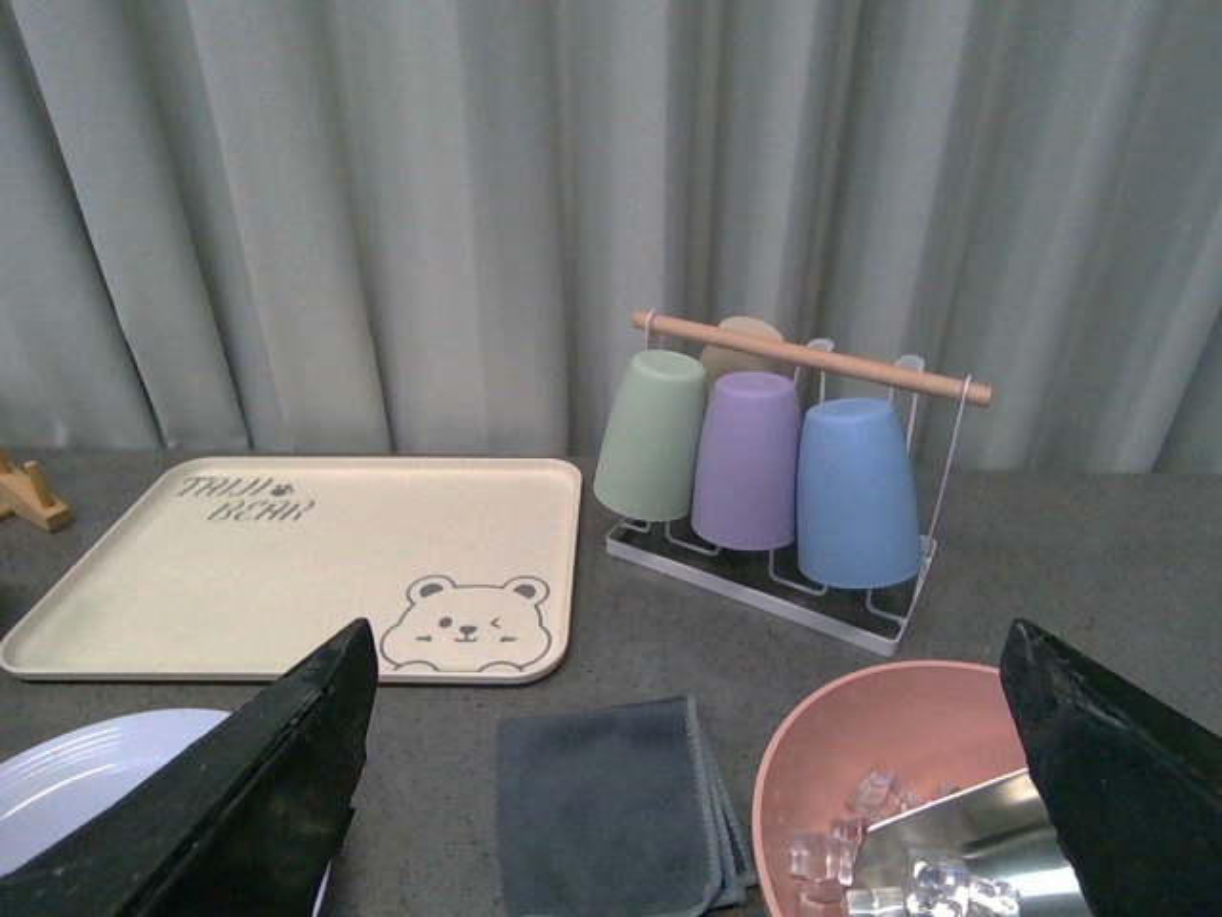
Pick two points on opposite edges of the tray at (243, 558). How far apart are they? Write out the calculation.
Actual size ≈ 38.4 cm
Edge pixels: (73, 568), (572, 571)
Size in pixels = √((572 - 73)² + (571 - 568)²) = 499 px
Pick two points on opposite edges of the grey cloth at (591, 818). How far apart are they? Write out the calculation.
Actual size ≈ 12.2 cm
Edge pixels: (500, 830), (729, 801)
Size in pixels = √((729 - 500)² + (830 - 801)²) = 231 px
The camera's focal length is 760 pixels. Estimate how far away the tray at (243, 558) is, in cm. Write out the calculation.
Distance from the camera = focal length · actual size / size in pixels = 760 · 38.4 / 499 = 58.5 cm
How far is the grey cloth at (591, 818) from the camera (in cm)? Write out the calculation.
Distance from the camera = focal length · actual size / size in pixels = 760 · 12.2 / 231 = 40.1 cm
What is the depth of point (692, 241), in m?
0.673
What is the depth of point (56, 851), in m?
0.062
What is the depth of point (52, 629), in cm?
53.2
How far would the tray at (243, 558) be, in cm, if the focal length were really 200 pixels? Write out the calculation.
Distance from the camera = focal length · actual size / size in pixels = 200 · 38.4 / 499 = 15.4 cm
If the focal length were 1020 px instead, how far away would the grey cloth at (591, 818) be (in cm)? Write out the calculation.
Distance from the camera = focal length · actual size / size in pixels = 1020 · 12.2 / 231 = 53.9 cm
